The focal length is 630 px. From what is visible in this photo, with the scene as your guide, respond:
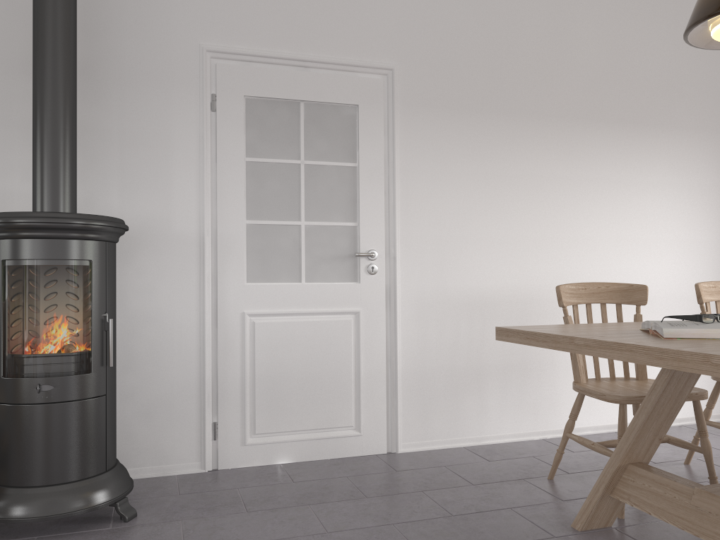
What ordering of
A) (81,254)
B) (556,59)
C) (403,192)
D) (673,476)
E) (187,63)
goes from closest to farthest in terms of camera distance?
(673,476), (81,254), (187,63), (403,192), (556,59)

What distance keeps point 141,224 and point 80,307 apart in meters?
0.71

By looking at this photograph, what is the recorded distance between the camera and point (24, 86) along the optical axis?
9.30 feet

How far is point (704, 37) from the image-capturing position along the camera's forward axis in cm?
210

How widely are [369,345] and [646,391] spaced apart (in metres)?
1.35

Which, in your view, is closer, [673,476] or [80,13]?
[673,476]

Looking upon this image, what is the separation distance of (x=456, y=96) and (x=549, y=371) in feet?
5.45

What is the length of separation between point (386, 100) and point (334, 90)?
0.97 feet

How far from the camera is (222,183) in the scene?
3.10 m

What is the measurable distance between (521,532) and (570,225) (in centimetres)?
199

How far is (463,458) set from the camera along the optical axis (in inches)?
127

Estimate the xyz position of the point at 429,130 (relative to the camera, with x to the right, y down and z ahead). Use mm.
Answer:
(380, -767, 3442)

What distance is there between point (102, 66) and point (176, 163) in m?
0.55

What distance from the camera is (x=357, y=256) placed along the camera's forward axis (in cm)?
333

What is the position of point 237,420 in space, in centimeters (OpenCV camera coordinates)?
(-61, 75, 310)

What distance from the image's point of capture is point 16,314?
2290 mm

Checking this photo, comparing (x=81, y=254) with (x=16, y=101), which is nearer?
(x=81, y=254)

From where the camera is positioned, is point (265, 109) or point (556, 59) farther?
point (556, 59)

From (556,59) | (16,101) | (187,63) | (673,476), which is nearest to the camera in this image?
(673,476)

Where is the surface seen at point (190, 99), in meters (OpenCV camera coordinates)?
(-0.83, -0.83, 3.06)

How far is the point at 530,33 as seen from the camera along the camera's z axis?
3.65 metres

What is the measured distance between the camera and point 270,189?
319cm

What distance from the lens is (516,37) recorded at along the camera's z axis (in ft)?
11.9
